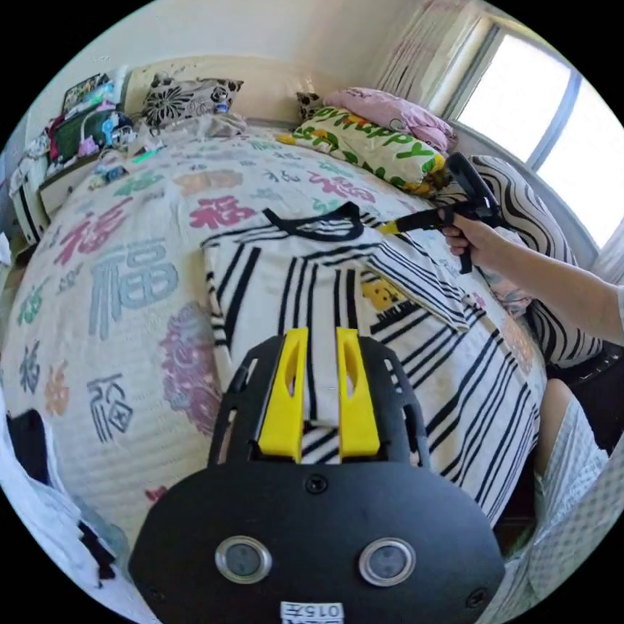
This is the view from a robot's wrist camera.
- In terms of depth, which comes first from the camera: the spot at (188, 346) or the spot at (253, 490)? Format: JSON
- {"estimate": "spot at (253, 490)"}
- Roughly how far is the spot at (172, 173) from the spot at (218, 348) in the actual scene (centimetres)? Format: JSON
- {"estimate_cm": 51.5}
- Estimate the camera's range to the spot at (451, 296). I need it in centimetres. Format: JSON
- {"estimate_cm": 34.1}
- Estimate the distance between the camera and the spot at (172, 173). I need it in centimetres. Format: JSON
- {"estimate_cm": 38.1}
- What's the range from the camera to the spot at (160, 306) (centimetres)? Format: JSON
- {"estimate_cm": 19.5}
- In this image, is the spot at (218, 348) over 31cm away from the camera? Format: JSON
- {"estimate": false}
